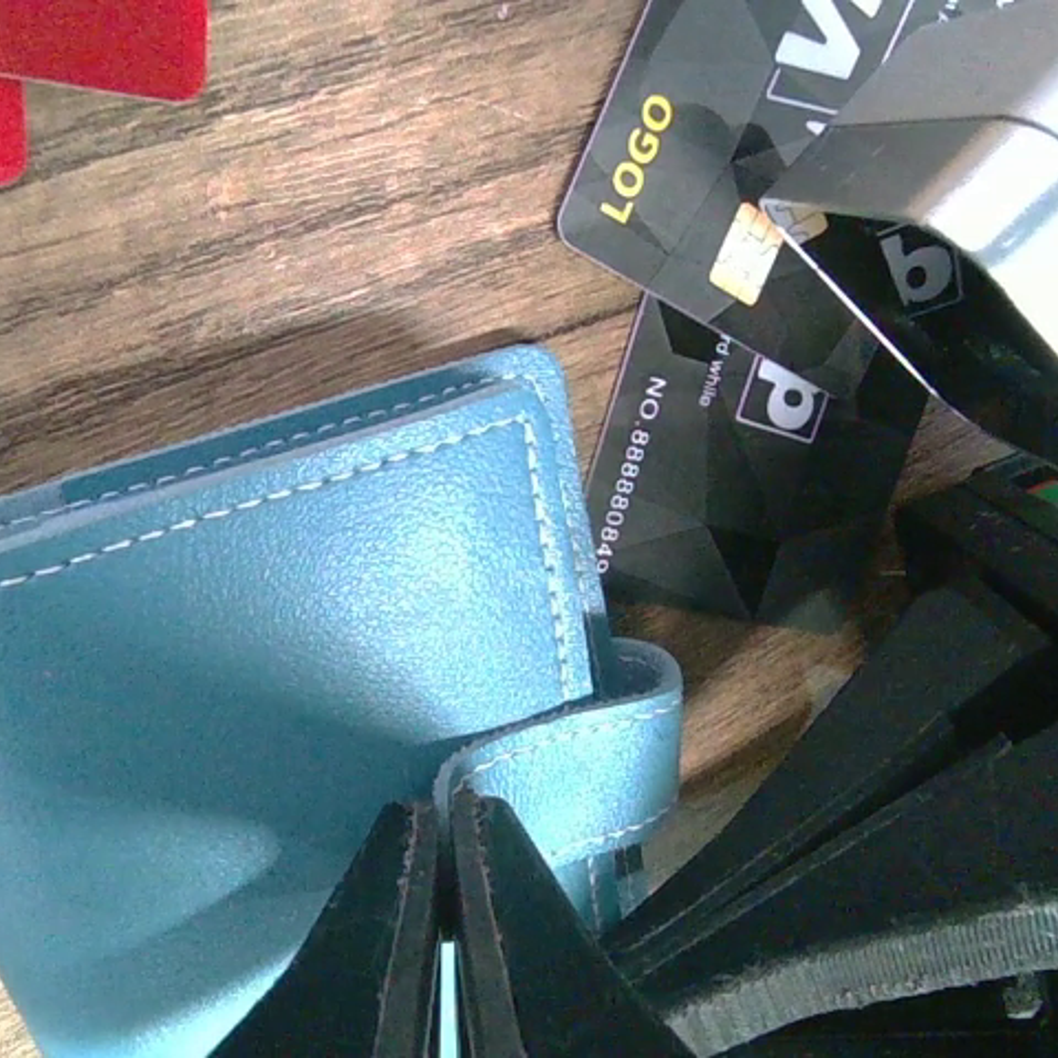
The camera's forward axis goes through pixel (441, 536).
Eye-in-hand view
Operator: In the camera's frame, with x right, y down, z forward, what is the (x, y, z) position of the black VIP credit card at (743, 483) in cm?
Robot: (4.3, -0.8, 12.3)
